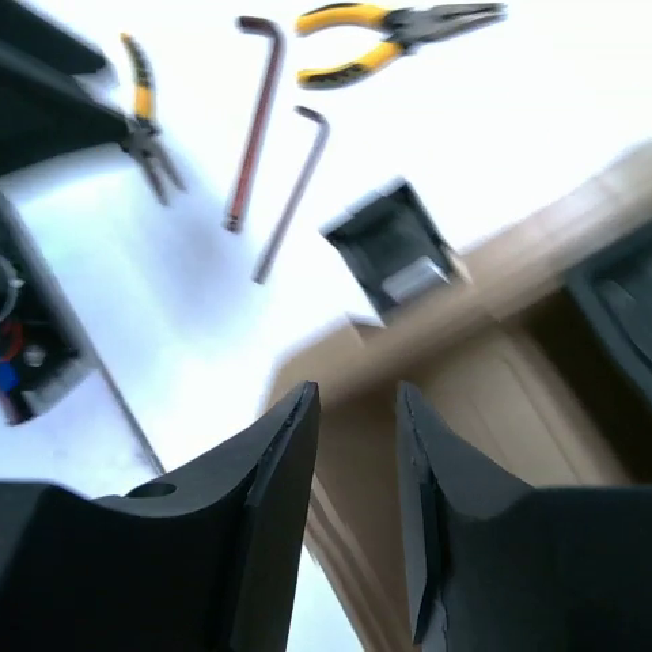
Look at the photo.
Q1. Operator check: the pliers @ 410,27 left or right of TCP?
A1. right

Q2. Operator check: the smaller rod @ 275,243 left or right of TCP?
A2. left

Q3. Distance the end effector must still advance to draw level with the smaller rod @ 275,243, in m?
A3. 0.25

